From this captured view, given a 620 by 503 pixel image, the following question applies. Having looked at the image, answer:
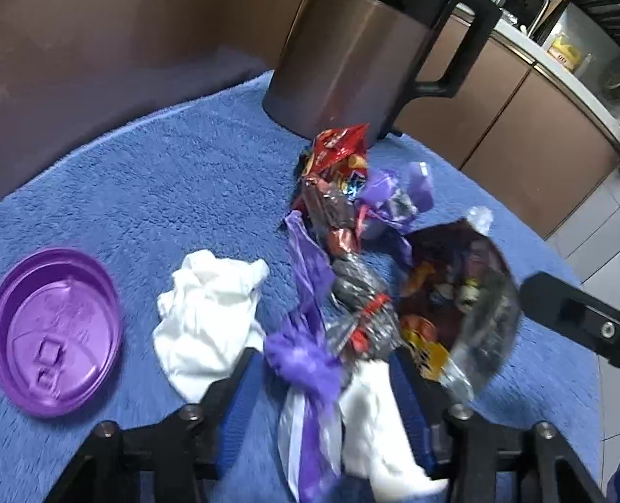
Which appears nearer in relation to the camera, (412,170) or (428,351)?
(428,351)

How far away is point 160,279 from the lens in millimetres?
154

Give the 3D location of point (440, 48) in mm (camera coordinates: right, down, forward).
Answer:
(396, -652, 734)

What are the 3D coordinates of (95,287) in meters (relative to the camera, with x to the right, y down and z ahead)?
(-0.112, 0.017, 0.129)

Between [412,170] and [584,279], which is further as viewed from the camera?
[584,279]

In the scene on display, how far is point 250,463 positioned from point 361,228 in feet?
0.505

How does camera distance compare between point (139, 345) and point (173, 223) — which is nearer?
point (139, 345)

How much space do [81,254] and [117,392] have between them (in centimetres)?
7.3

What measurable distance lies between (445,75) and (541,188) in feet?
2.747

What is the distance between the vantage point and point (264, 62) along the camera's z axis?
1.273ft

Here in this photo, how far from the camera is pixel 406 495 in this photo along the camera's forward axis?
0.101m

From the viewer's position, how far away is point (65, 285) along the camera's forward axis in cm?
12.6

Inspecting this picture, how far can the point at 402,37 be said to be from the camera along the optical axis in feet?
0.741

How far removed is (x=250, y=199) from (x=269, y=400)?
13.9cm

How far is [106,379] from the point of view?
11.0cm

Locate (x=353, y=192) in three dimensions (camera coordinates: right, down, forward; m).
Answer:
(0.029, -0.040, 0.203)

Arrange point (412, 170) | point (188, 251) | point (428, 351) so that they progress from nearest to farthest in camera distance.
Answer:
point (428, 351), point (188, 251), point (412, 170)

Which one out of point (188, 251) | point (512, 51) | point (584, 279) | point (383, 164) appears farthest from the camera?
point (584, 279)

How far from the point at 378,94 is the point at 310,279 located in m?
0.233

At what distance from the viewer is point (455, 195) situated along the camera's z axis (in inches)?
13.23

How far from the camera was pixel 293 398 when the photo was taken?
0.121m

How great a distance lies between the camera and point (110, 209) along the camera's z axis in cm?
17.0

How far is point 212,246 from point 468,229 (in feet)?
0.491
